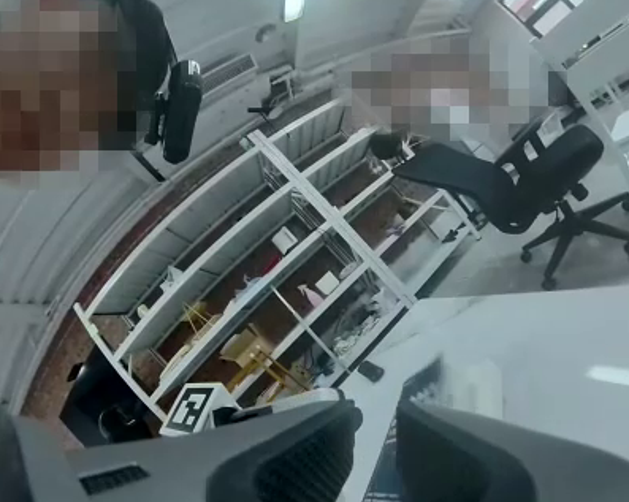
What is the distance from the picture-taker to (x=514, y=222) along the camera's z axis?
864 mm

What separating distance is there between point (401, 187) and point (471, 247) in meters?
1.09

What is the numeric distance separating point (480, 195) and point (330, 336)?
181.7cm

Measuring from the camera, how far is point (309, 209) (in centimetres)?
243.9

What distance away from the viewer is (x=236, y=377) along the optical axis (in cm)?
126.5

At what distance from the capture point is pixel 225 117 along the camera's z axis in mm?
2270

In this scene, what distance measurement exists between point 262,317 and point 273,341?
9.73 inches

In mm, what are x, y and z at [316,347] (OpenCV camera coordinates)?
(-11, 895, 2137)

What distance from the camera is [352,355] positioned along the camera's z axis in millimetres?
1621

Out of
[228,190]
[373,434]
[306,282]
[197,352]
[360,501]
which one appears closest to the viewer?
[360,501]

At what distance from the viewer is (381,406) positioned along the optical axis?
0.43 m

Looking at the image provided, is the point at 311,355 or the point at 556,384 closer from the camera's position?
the point at 556,384

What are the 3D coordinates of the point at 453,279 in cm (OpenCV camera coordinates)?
(111.0, 21.0, 168.8)

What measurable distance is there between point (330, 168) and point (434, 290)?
1439 millimetres

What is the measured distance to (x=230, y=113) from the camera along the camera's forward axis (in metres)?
2.26

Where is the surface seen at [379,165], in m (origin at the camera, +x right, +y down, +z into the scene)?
(0.585, -0.829, 2.191)

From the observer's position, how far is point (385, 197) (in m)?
2.56

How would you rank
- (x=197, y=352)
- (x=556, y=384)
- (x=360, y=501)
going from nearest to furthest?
(x=556, y=384) → (x=360, y=501) → (x=197, y=352)

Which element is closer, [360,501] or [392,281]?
[360,501]

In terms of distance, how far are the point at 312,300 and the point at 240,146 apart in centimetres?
189.8

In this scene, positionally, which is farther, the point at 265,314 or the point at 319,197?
the point at 265,314

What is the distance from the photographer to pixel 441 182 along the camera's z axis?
954mm

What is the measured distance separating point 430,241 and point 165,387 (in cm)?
278.5
